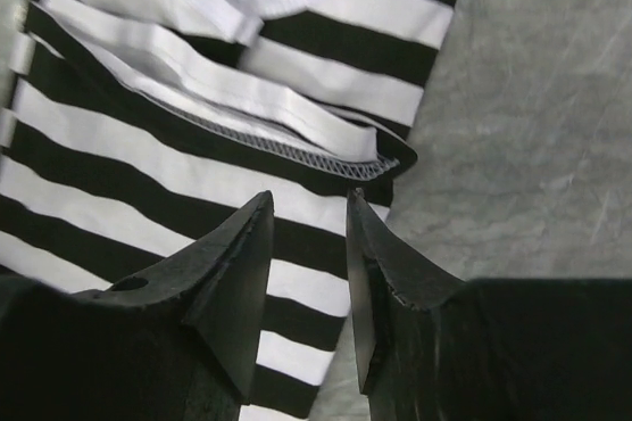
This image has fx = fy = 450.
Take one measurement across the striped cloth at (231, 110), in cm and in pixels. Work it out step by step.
Real size ≈ 20.1 cm
Edges: (13, 48), (413, 163)
Apparent size = √((413 - 13)² + (163 - 48)²) = 416 px
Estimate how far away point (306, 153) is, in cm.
19.4
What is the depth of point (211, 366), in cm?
7.7
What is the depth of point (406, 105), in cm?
21.5
